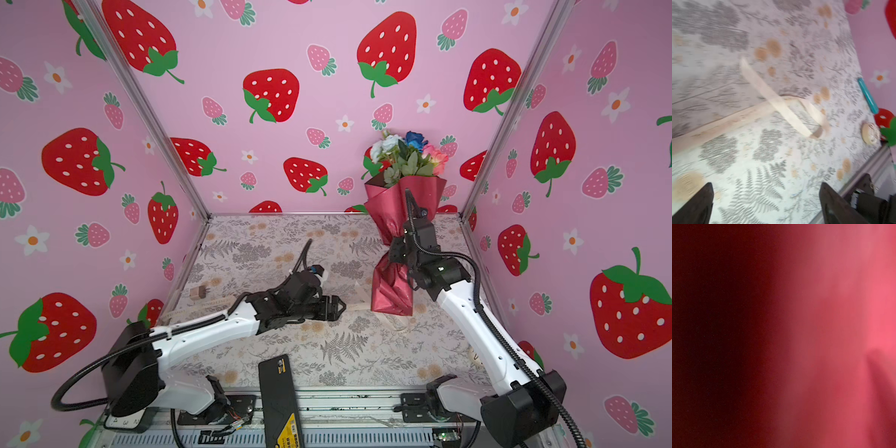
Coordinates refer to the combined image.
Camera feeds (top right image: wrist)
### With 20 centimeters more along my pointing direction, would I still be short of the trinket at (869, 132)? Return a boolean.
True

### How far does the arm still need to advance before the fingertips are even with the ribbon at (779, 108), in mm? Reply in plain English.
The gripper's remaining advance to be level with the ribbon at (779, 108) is 186 millimeters.

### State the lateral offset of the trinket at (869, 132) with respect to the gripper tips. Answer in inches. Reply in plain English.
The lateral offset of the trinket at (869, 132) from the gripper fingertips is 12.9 inches to the right.

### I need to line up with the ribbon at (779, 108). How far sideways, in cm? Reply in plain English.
The side offset from the fingertips to the ribbon at (779, 108) works out to 2.9 centimeters to the right.

